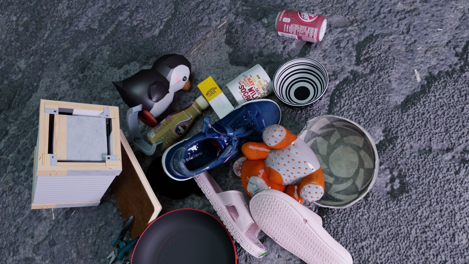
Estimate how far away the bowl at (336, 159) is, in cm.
66.6
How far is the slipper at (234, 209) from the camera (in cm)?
69.8
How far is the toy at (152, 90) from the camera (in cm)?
83.5
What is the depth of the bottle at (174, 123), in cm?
82.1
